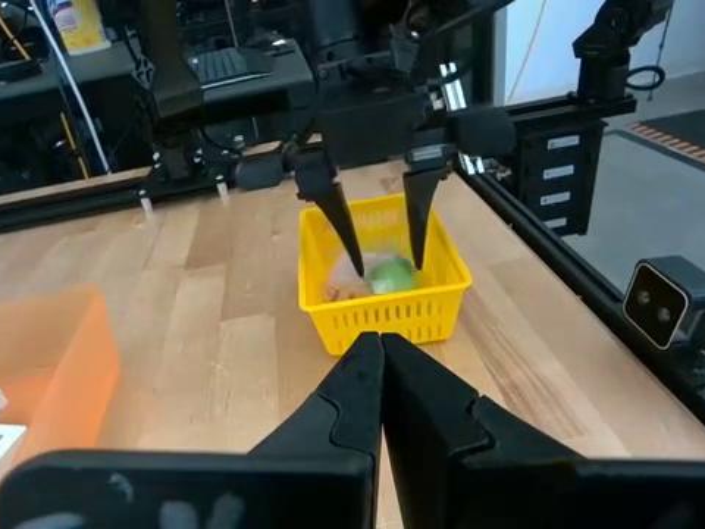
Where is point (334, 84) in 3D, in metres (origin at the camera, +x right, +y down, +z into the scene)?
(-0.013, -0.118, 0.311)

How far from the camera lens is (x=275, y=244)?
508mm

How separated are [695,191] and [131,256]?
250.9 centimetres

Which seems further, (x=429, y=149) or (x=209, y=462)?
(x=429, y=149)

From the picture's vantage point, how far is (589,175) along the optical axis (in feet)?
2.386

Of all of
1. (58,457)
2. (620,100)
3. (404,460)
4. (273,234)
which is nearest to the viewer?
(58,457)

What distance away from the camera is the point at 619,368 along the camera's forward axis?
0.313 metres

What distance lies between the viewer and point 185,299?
0.438 metres

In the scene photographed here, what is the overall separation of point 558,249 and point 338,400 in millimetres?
407

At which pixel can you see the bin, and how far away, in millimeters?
(384,315), 322 millimeters

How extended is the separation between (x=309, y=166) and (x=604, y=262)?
183.7cm

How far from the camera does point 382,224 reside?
1.449ft

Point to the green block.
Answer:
(391, 275)

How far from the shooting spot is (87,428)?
0.959 ft

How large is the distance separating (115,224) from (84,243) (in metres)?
0.051

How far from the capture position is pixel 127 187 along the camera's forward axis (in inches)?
26.63

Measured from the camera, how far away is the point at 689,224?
2021 mm

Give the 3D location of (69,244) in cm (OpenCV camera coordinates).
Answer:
(-35.7, -2.5, 57.5)

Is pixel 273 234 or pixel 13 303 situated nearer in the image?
pixel 13 303
